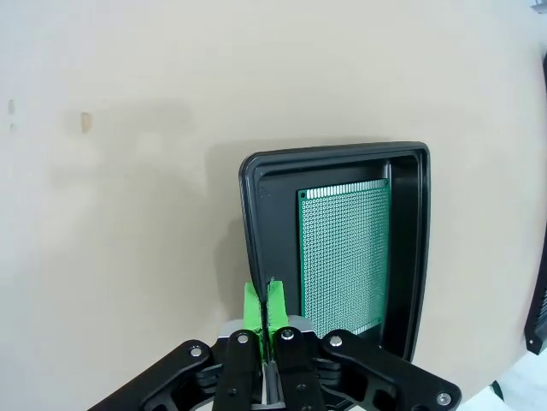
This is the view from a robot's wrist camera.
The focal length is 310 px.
Can you tell how far the point at column 67, row 41 is from the camera, in inches? Digits only.
5.6
Can you tell how far the point at column 437, row 300 is from the camera, in inches? Digits only.
10.2
Can you tell how far the point at column 146, row 176 is from the camera, in inches? Digits only.
6.8
Can you tell how far the point at column 485, row 40 is from the camera, in inches? Digits only.
9.3
Can you tell how far the point at column 361, row 357 is from the camera, in inches? Digits only.
3.5
Can you tell how far the point at column 520, row 207 is from the camera, in inches? Digits only.
11.3
Say the depth of the point at column 469, row 33. Measure in inches. Digits only.
9.0
